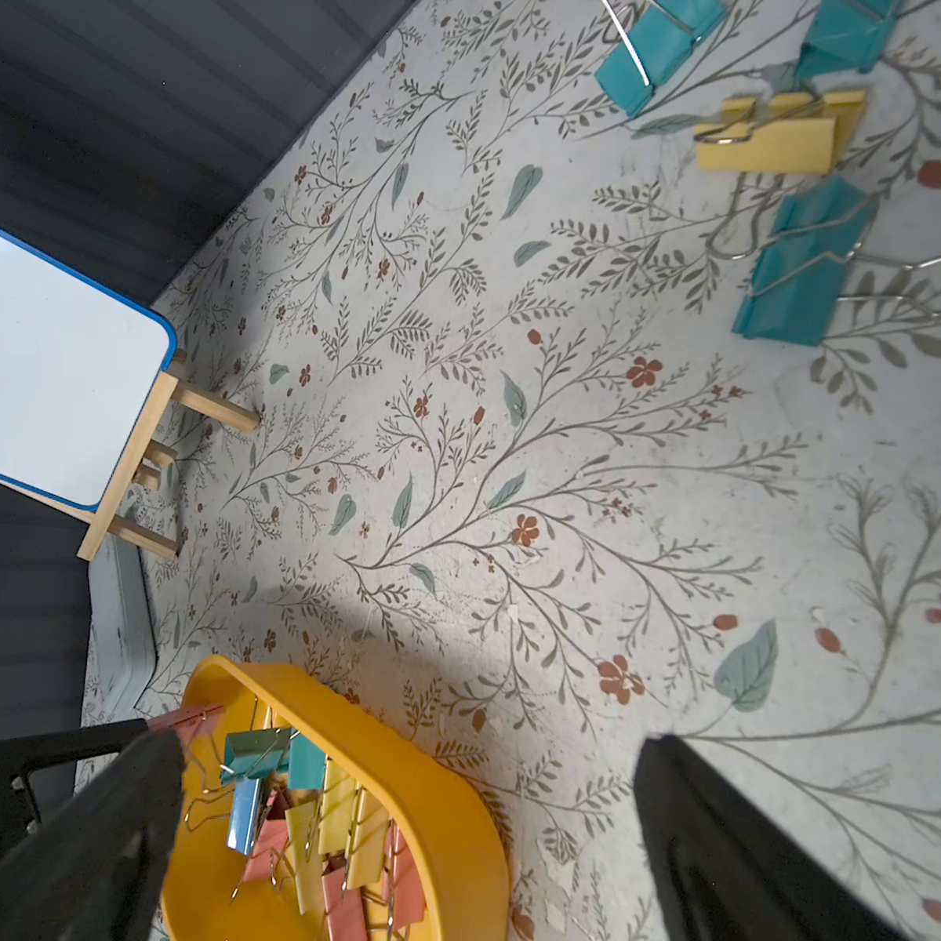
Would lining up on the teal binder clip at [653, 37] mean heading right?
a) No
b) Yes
b) Yes
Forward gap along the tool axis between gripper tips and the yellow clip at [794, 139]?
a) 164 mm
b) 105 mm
a) 164 mm
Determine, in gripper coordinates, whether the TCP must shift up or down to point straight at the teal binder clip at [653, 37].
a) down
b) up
b) up
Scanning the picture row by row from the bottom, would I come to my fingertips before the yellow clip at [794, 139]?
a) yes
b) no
a) yes
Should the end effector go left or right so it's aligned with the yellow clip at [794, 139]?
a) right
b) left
a) right
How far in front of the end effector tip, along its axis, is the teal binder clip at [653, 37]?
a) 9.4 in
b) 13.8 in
a) 9.4 in
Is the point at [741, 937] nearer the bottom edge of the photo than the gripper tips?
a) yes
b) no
a) yes
